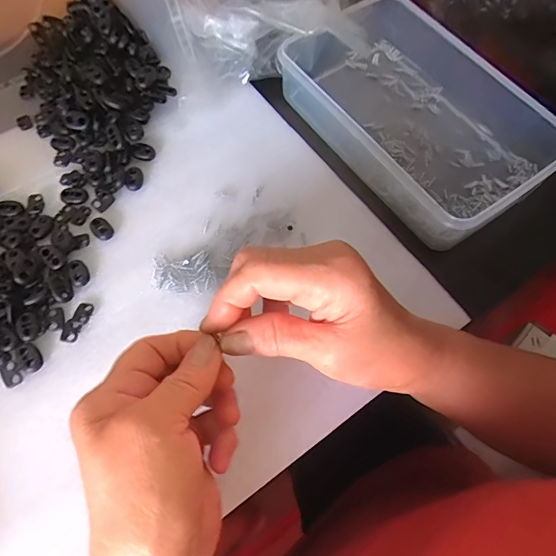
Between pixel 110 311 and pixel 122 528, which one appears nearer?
pixel 122 528

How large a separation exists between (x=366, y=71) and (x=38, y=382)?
0.403 metres

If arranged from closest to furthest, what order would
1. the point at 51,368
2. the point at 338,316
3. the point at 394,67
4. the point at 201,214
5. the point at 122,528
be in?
1. the point at 122,528
2. the point at 338,316
3. the point at 51,368
4. the point at 201,214
5. the point at 394,67

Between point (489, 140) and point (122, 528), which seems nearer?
point (122, 528)

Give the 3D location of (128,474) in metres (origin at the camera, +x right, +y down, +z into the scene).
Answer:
(-0.062, 0.083, 0.173)

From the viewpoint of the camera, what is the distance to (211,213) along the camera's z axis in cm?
34.9

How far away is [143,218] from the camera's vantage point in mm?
350

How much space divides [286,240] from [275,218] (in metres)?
0.021

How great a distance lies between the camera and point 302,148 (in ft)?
1.251

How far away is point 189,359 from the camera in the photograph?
8.82 inches

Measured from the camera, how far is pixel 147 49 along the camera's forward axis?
39.6 cm

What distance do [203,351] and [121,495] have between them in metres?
0.079

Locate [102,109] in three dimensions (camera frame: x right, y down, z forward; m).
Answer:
(-0.147, -0.141, 0.370)

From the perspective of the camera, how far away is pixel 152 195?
36.0cm

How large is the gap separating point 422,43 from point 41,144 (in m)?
0.360

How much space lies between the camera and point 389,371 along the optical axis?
0.716 ft

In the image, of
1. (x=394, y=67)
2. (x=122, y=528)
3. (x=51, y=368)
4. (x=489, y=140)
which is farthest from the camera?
(x=394, y=67)

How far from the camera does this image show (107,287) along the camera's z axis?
0.324m

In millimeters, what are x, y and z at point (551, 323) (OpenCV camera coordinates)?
(469, 79, 692)

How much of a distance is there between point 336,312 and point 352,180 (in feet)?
0.629

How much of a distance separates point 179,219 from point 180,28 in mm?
150

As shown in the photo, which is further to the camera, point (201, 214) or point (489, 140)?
point (489, 140)

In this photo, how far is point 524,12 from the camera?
1.514ft
